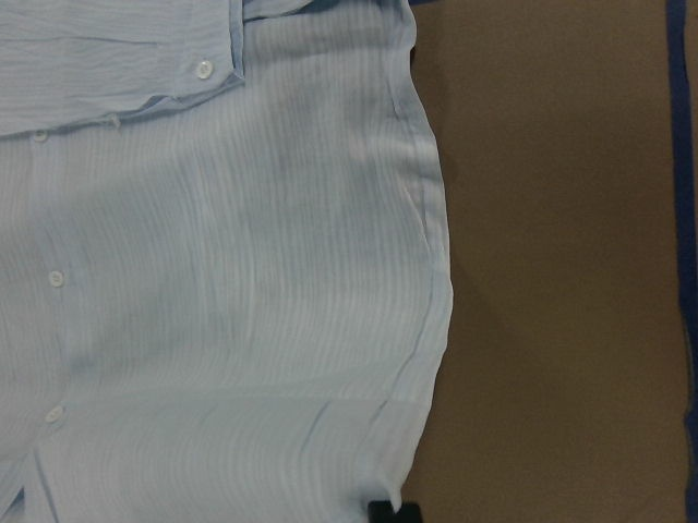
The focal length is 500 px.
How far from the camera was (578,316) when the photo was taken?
0.287 meters

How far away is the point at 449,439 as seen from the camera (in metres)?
0.308

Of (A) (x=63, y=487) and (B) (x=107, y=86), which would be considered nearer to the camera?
(A) (x=63, y=487)

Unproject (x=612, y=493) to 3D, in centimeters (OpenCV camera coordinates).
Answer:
(14.9, 13.3, 28.6)

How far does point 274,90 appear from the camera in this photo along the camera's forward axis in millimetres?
324

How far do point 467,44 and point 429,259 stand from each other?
130 mm

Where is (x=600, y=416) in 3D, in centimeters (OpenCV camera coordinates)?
(14.2, 8.9, 28.6)

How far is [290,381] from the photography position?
326 millimetres

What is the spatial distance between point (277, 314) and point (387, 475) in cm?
17.3

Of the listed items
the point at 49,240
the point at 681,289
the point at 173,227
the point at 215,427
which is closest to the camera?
the point at 215,427

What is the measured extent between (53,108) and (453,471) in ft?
1.226

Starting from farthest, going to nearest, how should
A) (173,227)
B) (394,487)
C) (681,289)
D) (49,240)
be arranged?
(49,240) > (173,227) > (681,289) > (394,487)

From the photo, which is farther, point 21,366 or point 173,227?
point 21,366

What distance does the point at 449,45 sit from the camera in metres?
0.301

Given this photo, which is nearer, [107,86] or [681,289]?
[681,289]

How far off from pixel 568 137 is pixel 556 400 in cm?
15.1

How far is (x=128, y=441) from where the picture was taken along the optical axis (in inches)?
11.02

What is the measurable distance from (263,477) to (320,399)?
0.192 ft

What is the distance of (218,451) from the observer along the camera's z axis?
9.15 inches

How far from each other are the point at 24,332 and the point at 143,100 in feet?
0.656

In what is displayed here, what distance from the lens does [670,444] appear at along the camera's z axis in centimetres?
27.8

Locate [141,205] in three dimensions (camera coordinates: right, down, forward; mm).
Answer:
(-146, -38, 352)

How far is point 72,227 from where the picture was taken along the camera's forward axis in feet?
1.205
